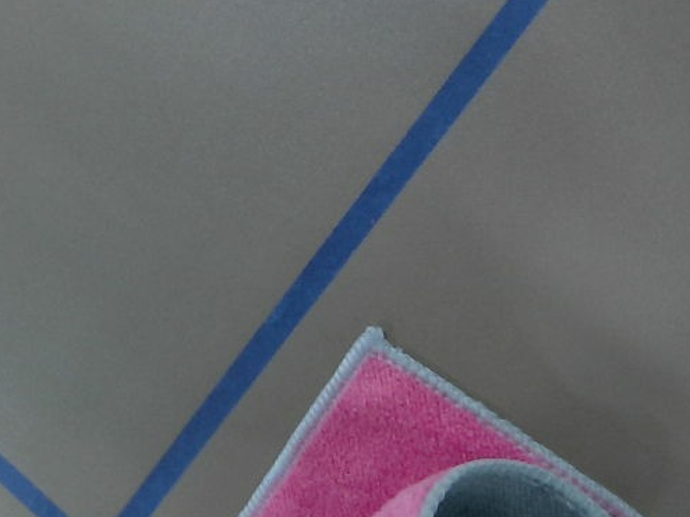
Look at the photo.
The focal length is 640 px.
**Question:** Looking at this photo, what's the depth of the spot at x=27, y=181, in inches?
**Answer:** 9.6 in, roughly.

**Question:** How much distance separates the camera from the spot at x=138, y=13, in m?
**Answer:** That's 0.224 m.

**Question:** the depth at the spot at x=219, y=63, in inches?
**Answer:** 8.6 in or so.

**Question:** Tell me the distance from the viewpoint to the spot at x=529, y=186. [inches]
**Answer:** About 7.9 in.

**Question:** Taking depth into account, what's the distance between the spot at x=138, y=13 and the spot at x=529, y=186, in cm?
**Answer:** 14.7 cm

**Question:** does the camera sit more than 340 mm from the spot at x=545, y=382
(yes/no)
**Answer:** No.

